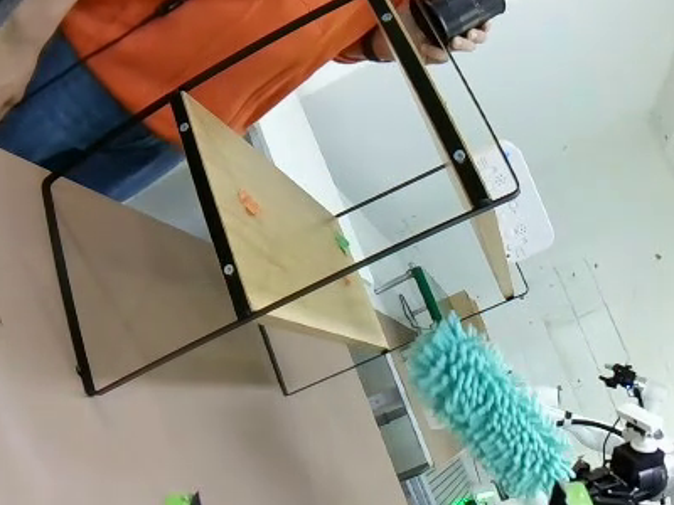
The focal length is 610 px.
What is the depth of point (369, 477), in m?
1.023
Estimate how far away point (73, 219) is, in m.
0.528
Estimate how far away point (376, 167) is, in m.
2.850
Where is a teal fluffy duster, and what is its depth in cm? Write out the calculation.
Pixel: (460, 377)
Opposite edges: (459, 436), (519, 387)
Apparent size = sqrt((519 - 459)^2 + (436 - 387)^2) = 77 px
Actual size ≈ 9.0 cm
Distance from the camera = focal length * actual size / apparent size = 610 * 9.0 / 77 = 71.3 cm
